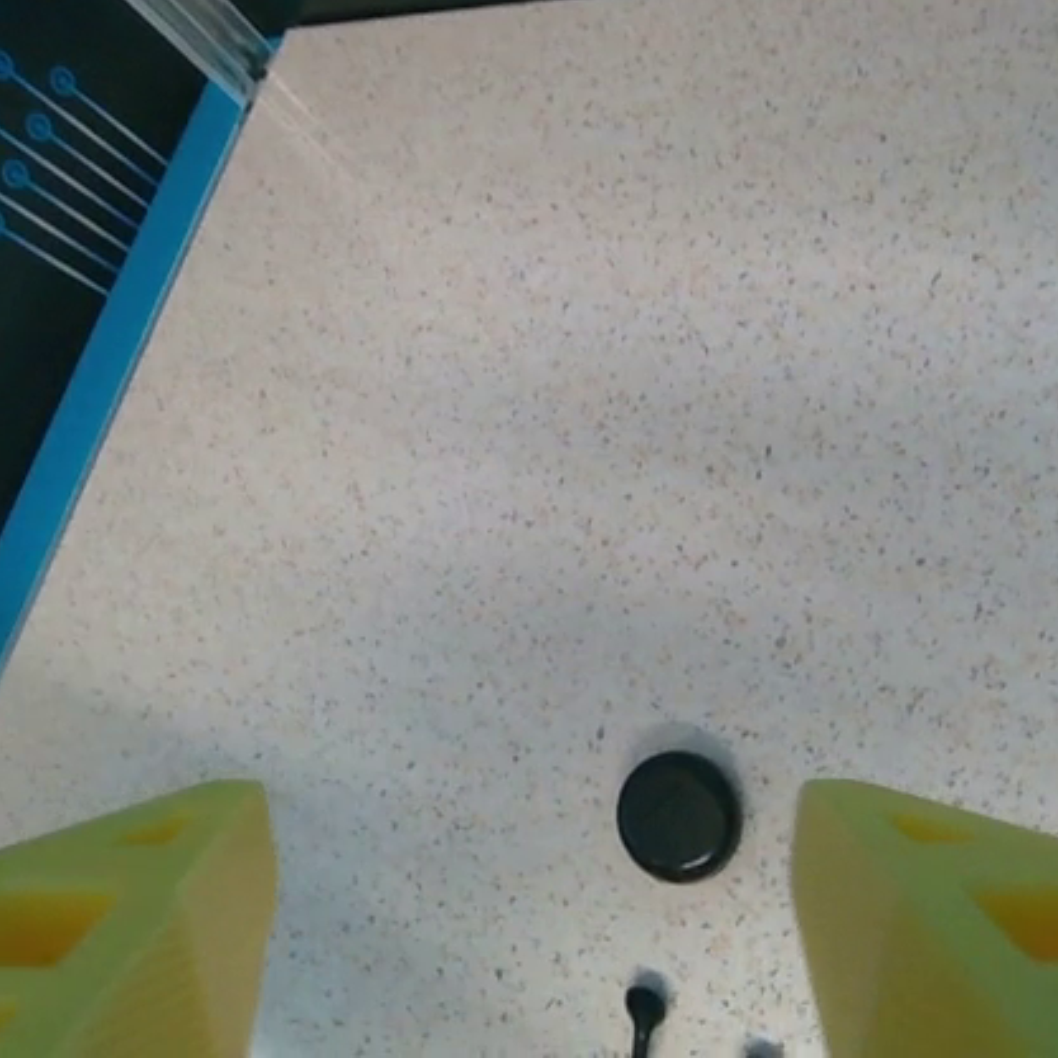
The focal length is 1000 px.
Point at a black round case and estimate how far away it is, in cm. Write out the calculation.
Pixel: (678, 815)
Endpoints: (679, 752), (679, 884)
Size in the image = 884 - 752 = 132 px
Actual size ≈ 4.8 cm
Depth = focal length × actual size / size in the image = 1000 × 4.8 / 132 = 36.4 cm
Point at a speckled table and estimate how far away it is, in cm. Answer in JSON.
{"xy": [767, 348], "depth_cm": 45.3}
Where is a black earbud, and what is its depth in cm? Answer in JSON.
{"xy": [645, 1011], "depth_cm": 36.8}
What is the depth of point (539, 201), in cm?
55.0
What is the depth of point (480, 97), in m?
0.603
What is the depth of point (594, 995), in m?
0.385
